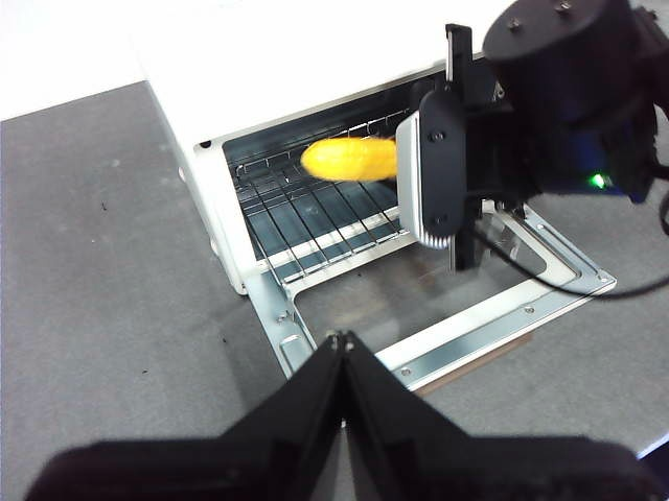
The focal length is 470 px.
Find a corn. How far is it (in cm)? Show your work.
Location: (351, 159)
Edge pixels: (348, 137), (348, 181)
Apparent size = 181 − 137 = 44 px
True size ≈ 3.1 cm
Distance from the camera = focal length × true size ÷ apparent size = 470 × 3.1 ÷ 44 = 33.1 cm
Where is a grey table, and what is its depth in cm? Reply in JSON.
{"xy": [93, 262], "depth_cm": 51.2}
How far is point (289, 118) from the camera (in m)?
0.32
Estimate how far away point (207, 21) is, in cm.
39.3
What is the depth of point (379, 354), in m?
0.37
